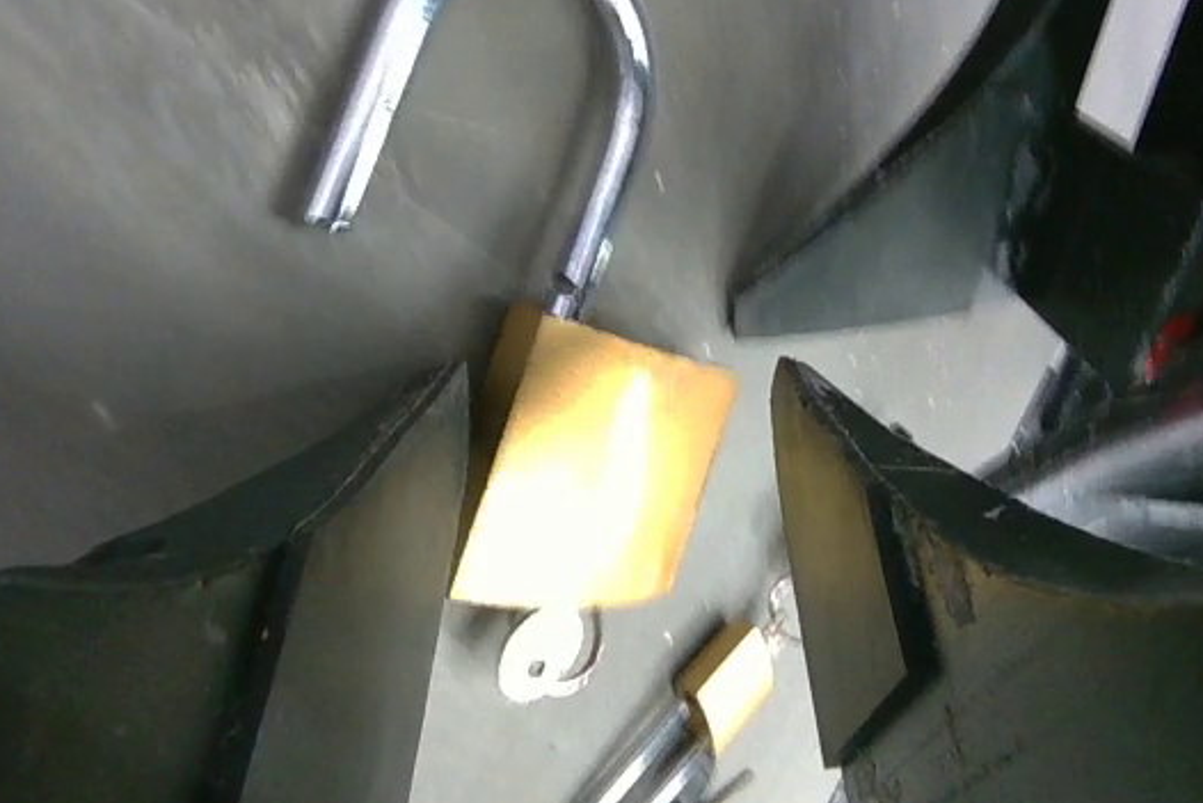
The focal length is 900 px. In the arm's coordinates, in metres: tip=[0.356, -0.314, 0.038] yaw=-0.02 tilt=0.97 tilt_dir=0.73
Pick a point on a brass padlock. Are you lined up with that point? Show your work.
Brass padlock: pixel (600, 428)
Going straight down, the gripper lands at: (585, 375)
Gap right in the picture ≈ 0.002 m
Gap up in the picture ≈ -0.011 m
Picture right, in the arm's axes = (cos(yaw), sin(yaw)) = (cos(-0.02), sin(-0.02)) = (1.000, -0.020)
Picture up, in the arm's axes = (-sin(yaw), cos(yaw)) = (0.020, 1.000)
Move = gap right · picture right + gap up · picture up = 0.002 · (1.000, -0.020) + (-0.011) · (0.020, 1.000) = (0.002, -0.011) m
Target = tip + move = (0.356, -0.314) + (0.002, -0.011) = (0.358, -0.325) m
Distance to move = √(0.002² + (-0.011)²) = 0.011 m
Lined up (within 0.02 m)? 0.011 < 0.02, so yes
